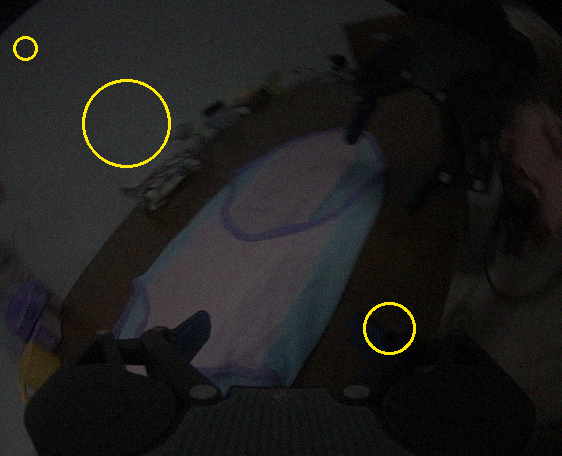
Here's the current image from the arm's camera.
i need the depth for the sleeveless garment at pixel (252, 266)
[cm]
28.0

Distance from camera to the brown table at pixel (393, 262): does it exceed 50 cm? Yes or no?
no

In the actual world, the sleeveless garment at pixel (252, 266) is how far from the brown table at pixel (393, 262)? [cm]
14.5

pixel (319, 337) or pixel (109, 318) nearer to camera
pixel (319, 337)

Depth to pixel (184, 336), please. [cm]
11.2

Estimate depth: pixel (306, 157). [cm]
38.8

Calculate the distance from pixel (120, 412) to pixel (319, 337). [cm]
17.0

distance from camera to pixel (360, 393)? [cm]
5.8

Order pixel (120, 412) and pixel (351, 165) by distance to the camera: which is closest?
pixel (120, 412)

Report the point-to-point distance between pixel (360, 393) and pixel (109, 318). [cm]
42.6

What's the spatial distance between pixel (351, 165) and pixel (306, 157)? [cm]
8.9

